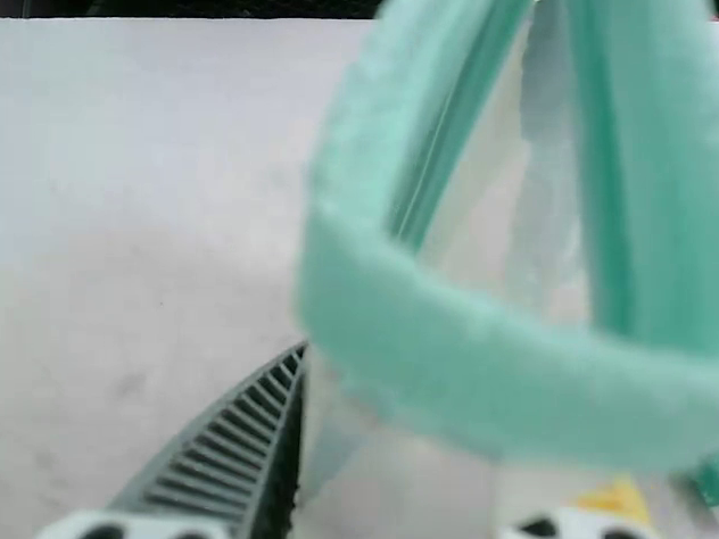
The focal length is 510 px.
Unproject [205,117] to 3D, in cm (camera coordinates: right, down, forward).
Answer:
(-10.1, -9.9, 33.7)

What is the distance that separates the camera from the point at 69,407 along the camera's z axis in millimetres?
227

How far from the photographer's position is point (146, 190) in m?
0.299

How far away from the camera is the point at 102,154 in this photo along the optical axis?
0.310m

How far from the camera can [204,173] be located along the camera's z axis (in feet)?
1.021

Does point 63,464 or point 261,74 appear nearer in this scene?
point 63,464

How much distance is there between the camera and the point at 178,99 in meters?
0.343

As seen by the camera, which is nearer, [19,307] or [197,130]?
[19,307]

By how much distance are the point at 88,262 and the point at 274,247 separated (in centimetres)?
9.6

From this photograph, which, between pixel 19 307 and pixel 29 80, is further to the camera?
pixel 29 80

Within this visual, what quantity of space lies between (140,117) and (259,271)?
0.141 meters

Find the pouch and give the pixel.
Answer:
(451, 362)

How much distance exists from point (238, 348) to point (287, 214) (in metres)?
0.088

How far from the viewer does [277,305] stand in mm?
266

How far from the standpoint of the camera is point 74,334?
24.5cm

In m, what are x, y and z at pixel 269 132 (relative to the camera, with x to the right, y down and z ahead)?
(-0.059, -0.089, 0.336)

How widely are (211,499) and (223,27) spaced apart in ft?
1.269

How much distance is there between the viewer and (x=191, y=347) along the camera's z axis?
0.249 metres
